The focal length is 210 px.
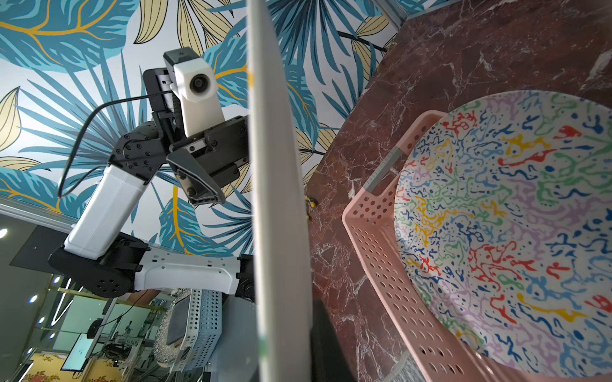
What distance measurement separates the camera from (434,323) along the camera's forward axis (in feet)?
0.886

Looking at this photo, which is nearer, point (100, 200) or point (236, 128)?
point (236, 128)

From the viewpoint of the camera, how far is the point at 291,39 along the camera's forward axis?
2.049ft

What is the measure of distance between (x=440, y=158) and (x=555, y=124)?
111 millimetres

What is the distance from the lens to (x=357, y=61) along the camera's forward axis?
2.298 ft

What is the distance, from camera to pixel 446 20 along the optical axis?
0.480m

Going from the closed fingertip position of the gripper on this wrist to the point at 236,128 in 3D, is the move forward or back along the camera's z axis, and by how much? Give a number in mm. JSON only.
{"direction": "forward", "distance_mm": 180}

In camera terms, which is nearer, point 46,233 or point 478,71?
point 478,71

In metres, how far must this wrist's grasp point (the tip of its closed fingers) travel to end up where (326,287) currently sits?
0.406

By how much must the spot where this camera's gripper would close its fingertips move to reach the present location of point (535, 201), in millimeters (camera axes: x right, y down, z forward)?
(212, -39, 99)

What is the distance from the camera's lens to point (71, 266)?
13.86 inches

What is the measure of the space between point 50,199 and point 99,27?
1.520ft

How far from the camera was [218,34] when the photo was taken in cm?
57.2

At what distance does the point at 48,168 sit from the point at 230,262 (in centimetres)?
56.7

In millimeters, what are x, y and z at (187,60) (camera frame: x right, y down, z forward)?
(-112, -117, 211)

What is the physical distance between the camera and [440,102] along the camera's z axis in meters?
0.407

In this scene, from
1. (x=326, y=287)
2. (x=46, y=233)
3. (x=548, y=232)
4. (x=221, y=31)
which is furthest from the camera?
(x=46, y=233)

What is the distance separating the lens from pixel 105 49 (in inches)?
20.51

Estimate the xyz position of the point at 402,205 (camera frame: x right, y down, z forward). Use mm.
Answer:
(167, 27, 351)

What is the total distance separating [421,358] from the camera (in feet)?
0.684

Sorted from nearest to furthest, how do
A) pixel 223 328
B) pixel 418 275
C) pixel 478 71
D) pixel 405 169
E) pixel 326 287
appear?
pixel 418 275, pixel 405 169, pixel 478 71, pixel 326 287, pixel 223 328

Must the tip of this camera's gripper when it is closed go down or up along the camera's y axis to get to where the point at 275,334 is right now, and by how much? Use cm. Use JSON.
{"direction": "up", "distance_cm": 1.7}

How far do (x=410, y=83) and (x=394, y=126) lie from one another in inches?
4.17

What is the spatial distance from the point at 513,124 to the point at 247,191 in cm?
68.8

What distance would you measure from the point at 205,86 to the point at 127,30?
50.1 centimetres

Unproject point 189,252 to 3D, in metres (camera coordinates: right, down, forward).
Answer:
(-0.416, 0.227, 0.804)

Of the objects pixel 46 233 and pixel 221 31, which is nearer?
pixel 221 31
